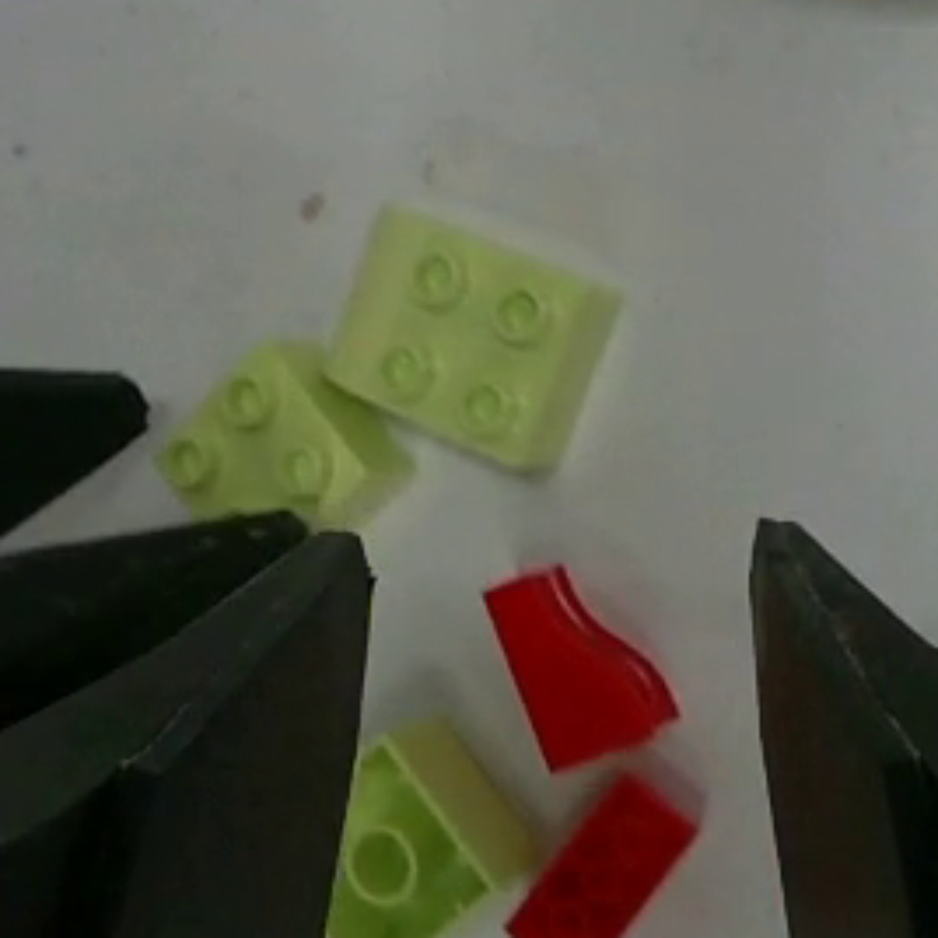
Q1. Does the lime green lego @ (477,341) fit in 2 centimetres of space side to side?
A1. No.

